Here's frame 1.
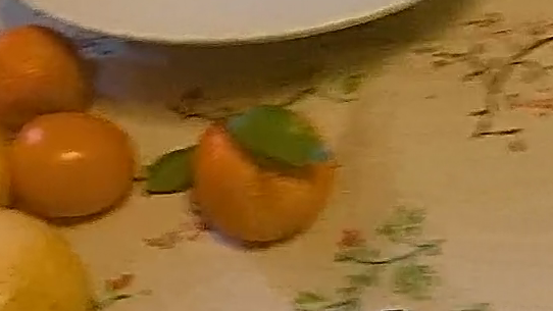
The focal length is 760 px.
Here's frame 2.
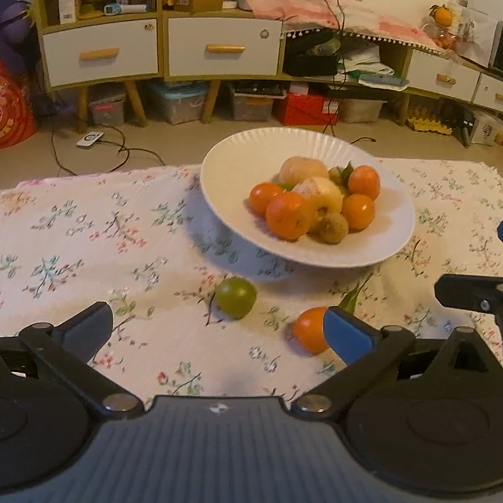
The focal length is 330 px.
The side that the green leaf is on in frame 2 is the right.
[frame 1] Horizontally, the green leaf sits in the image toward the left.
